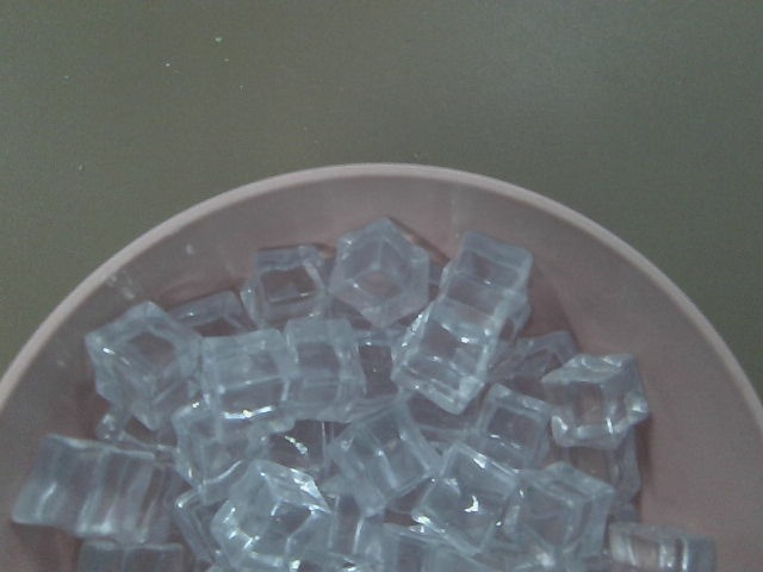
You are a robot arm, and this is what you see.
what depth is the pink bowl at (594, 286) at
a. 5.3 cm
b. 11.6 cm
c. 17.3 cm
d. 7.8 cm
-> c.
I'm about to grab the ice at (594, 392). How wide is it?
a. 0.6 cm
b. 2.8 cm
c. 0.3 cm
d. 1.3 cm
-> b.
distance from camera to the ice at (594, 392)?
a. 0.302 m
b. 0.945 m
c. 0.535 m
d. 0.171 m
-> d.
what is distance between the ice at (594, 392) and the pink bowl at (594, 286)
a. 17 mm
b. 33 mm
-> b.
